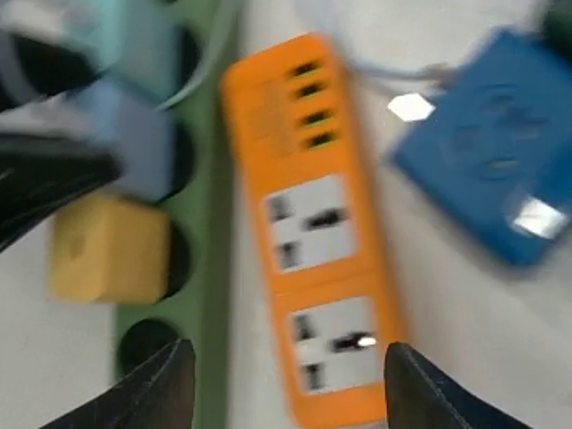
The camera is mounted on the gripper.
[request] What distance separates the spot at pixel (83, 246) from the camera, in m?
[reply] 0.245 m
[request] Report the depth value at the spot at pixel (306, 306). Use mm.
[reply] 251 mm
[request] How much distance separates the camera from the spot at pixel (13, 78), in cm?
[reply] 23.7 cm
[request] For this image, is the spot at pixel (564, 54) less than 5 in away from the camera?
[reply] no
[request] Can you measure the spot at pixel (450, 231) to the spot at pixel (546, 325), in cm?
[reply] 5.3 cm
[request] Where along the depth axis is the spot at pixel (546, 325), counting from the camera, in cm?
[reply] 24.5 cm
